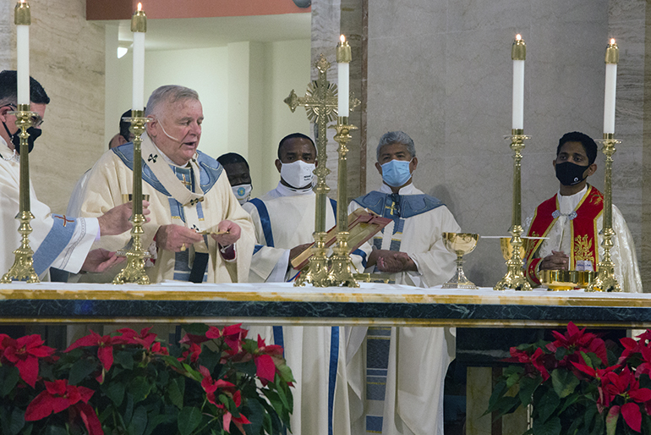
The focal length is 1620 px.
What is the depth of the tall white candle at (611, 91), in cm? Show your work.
Opposite edges: (612, 38), (609, 134)
Physical size ≈ 38.2 cm
Size in pixels = √((612 − 609)² + (134 − 38)²) = 96 px
Distance from the camera = focal length × physical size ÷ size in pixels = 1620 × 38.2 ÷ 96 = 644.6 cm
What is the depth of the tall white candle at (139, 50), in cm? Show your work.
Opposite edges: (138, 3), (138, 110)
Physical size ≈ 37.4 cm
Size in pixels = 110 − 3 = 107 px
Distance from the camera = focal length × physical size ÷ size in pixels = 1620 × 37.4 ÷ 107 = 566.2 cm
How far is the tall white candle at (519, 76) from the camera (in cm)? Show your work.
Opposite edges: (518, 34), (518, 129)
Physical size ≈ 37.2 cm
Size in pixels = 129 − 34 = 95 px
Distance from the camera = focal length × physical size ÷ size in pixels = 1620 × 37.2 ÷ 95 = 634.4 cm
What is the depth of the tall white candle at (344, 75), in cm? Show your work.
Opposite edges: (344, 36), (343, 117)
Physical size ≈ 29.9 cm
Size in pixels = √((344 − 343)² + (117 − 36)²) = 81 px
Distance from the camera = focal length × physical size ÷ size in pixels = 1620 × 29.9 ÷ 81 = 598.0 cm
